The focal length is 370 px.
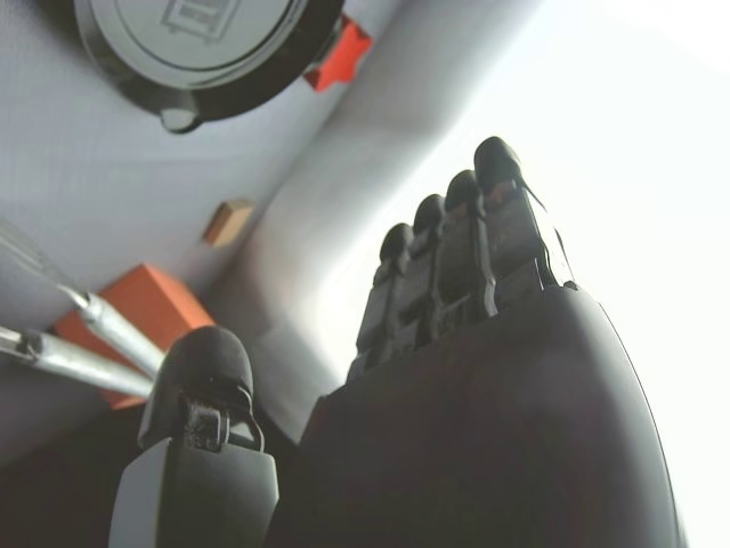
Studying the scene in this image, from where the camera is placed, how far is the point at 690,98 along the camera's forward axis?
11.64 inches

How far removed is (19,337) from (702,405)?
1.980ft

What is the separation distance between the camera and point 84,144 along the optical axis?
0.220 meters

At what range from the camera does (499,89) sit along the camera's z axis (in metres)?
0.334

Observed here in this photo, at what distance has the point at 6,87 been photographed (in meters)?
0.166

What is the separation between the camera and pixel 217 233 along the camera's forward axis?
0.402 meters

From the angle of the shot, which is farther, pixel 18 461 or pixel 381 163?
pixel 18 461

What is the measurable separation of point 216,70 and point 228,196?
15.9 centimetres

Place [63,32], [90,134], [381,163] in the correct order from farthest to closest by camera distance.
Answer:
[381,163] → [90,134] → [63,32]

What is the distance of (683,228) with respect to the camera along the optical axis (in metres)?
0.334

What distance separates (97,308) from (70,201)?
0.241 feet

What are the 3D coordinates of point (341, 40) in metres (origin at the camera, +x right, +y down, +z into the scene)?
(-0.036, -0.187, 0.279)

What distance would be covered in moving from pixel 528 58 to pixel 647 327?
0.280 meters

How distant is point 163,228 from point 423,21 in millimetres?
300

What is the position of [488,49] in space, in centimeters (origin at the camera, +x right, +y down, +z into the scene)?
(8.5, -20.9, 32.4)

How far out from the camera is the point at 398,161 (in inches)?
15.15

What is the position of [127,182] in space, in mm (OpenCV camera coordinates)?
(-190, -79, 269)

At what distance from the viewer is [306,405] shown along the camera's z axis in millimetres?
591

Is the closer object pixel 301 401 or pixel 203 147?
pixel 203 147

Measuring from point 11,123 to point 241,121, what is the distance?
147 millimetres

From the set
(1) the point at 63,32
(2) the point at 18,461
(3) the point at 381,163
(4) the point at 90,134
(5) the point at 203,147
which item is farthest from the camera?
(2) the point at 18,461

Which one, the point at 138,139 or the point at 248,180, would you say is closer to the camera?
the point at 138,139

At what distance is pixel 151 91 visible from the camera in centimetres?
20.7
